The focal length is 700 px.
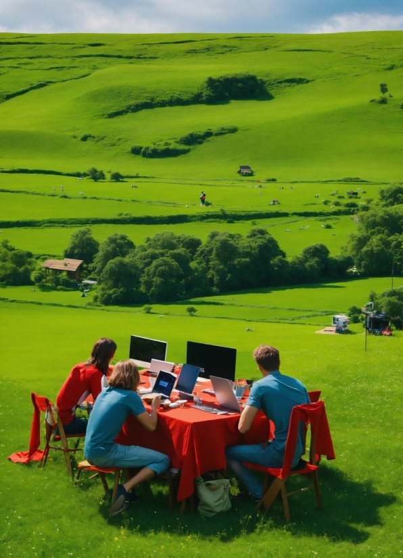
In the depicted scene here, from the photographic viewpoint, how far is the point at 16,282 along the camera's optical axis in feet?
212

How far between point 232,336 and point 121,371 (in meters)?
27.3

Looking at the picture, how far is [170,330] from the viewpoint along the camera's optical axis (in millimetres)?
41500

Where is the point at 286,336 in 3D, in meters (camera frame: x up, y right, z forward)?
(-3.05, 4.47, 36.97)

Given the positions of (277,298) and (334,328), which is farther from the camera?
(277,298)

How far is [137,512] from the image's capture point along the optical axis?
1042cm

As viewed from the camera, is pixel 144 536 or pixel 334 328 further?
pixel 334 328

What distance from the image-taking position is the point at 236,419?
11.2 metres

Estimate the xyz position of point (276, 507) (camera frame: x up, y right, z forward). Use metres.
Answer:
(-3.51, 1.15, 10.74)

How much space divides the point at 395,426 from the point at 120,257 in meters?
51.6

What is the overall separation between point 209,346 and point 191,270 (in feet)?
174

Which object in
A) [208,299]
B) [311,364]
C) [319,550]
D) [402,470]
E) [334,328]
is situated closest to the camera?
[319,550]

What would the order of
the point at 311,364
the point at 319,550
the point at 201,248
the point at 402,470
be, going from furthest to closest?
the point at 201,248, the point at 311,364, the point at 402,470, the point at 319,550

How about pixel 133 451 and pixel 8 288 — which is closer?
pixel 133 451

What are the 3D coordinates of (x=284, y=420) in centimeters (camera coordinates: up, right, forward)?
(-216, 126, 1071)

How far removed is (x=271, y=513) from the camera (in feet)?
34.4

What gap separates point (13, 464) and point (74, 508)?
6.81ft

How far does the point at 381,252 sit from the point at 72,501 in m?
67.0

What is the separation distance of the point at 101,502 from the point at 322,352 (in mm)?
15508

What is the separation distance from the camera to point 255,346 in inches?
1251

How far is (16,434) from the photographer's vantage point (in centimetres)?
1382

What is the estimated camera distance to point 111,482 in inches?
463

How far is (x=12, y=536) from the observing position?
9.48 meters
